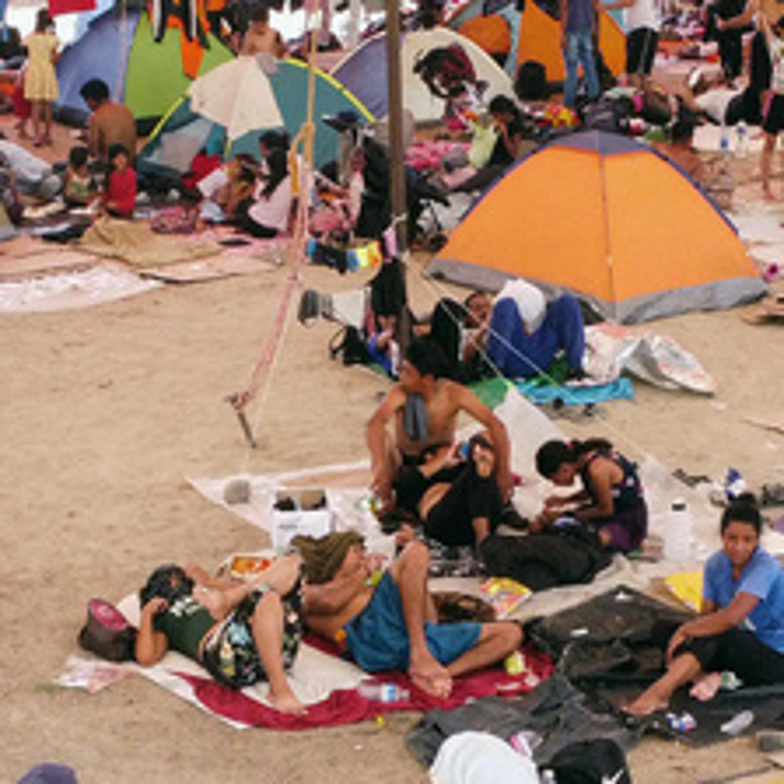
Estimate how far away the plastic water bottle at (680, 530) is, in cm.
811.7
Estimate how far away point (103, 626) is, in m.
7.344
